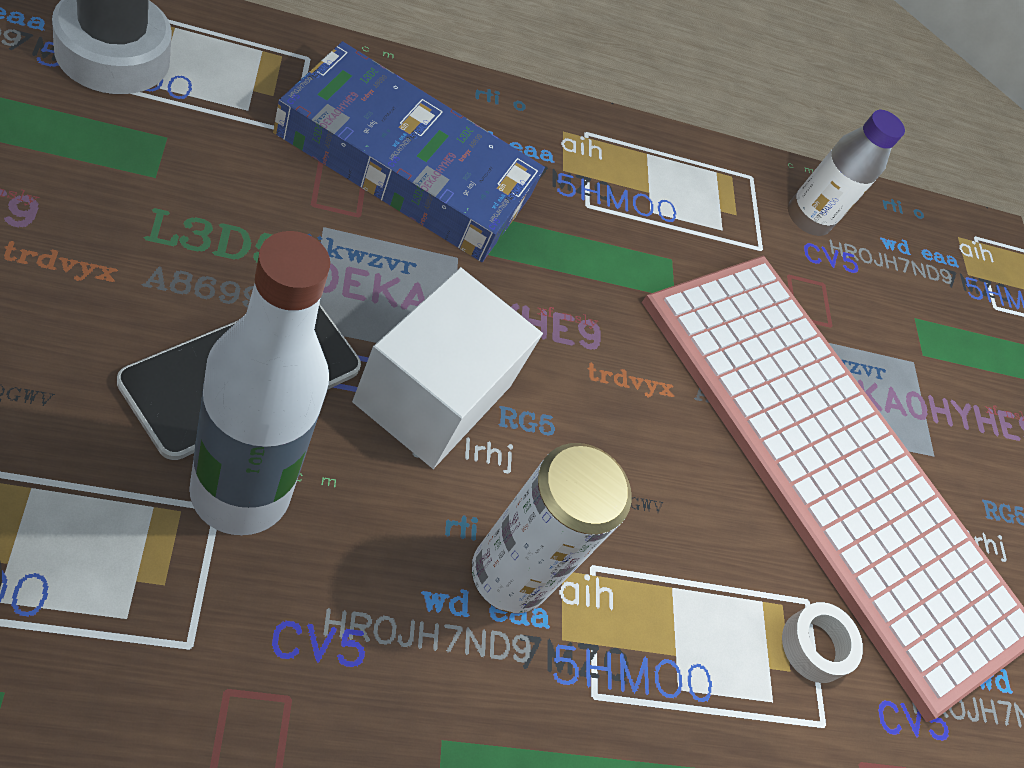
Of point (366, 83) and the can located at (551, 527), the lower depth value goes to the can located at (551, 527).
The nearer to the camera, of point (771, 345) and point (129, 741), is point (129, 741).
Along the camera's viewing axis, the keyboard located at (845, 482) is 29.8 inches out.
